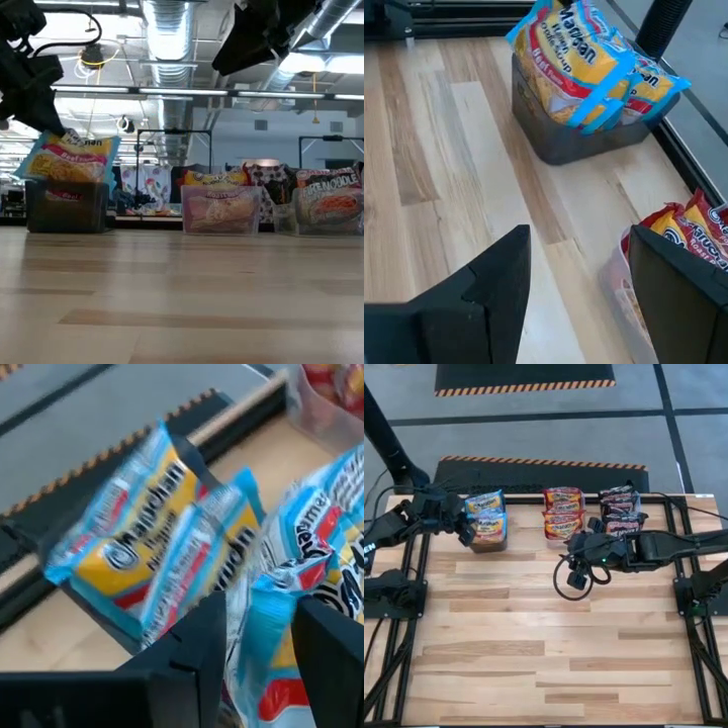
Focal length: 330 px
Prompt: Please check if the fingers are aligned to the blue packet located at [346, 587] within 0.02 metres. (yes/no)
Response: No.

